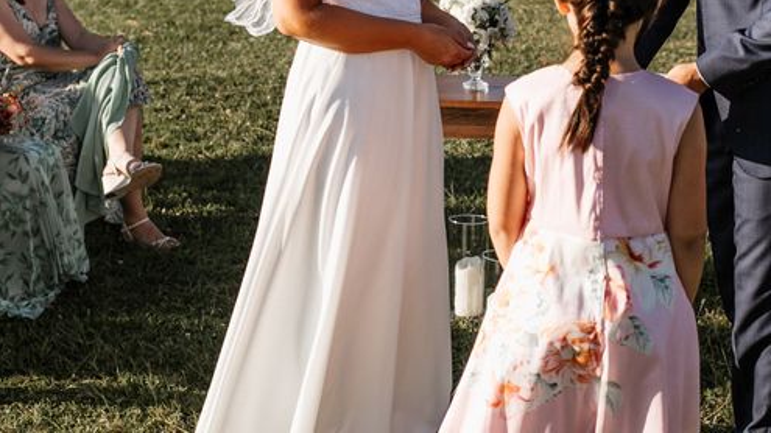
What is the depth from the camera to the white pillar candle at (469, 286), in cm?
509.4
